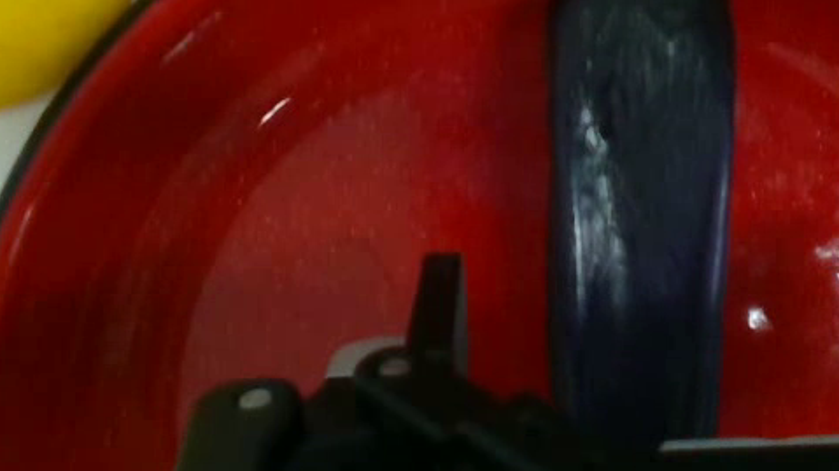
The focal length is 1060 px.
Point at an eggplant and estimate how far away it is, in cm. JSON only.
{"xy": [641, 30], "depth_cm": 20.1}
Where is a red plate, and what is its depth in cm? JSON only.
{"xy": [316, 111], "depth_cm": 22.9}
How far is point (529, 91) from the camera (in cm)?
23.1
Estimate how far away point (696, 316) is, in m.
0.203
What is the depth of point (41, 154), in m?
0.199
